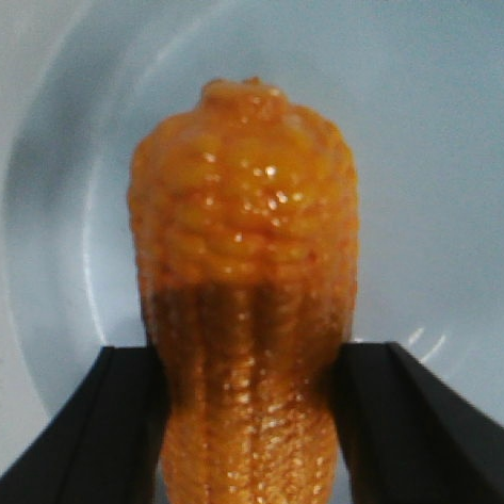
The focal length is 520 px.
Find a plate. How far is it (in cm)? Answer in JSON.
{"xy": [456, 101], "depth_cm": 11.3}
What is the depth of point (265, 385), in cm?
10.3
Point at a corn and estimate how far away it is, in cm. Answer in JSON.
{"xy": [243, 199], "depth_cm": 9.0}
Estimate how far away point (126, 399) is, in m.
0.092
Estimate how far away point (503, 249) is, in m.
0.122
